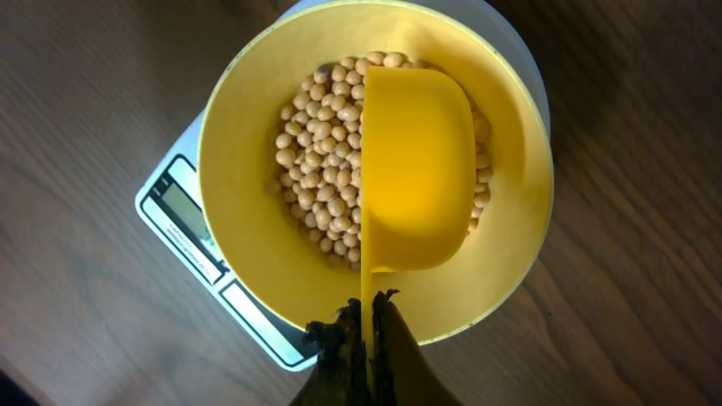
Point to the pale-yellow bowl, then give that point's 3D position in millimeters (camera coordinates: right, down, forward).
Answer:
(243,169), at (-45, -13, 145)

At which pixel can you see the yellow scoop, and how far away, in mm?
[417,182], 100 mm

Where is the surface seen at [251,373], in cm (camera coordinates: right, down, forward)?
(-7.8, 12.6, 26.5)

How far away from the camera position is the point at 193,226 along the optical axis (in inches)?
8.59

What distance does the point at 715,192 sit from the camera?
0.173 metres

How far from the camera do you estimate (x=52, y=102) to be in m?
0.233

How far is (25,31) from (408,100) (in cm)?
25.9

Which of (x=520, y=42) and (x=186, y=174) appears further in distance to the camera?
(x=186, y=174)

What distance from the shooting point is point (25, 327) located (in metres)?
0.301

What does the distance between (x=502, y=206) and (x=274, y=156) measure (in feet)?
0.313

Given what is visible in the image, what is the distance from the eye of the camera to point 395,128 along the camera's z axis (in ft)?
0.329

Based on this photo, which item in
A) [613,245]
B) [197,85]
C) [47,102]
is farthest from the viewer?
[47,102]

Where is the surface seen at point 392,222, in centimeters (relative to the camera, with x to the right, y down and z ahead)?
(0.9, 0.6, 9.9)

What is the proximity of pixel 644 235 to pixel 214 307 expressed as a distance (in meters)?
0.262

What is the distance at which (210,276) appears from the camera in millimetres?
228

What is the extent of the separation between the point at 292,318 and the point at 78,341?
260 mm

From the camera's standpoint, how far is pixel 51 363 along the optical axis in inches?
12.12

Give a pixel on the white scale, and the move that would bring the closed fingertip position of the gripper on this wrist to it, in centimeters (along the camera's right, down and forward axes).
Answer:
[182, 220], offset (-10.5, -2.3, 12.4)

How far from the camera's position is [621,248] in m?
0.189

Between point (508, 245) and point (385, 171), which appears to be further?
point (508, 245)

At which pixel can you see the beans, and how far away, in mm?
(322, 169), 158 mm
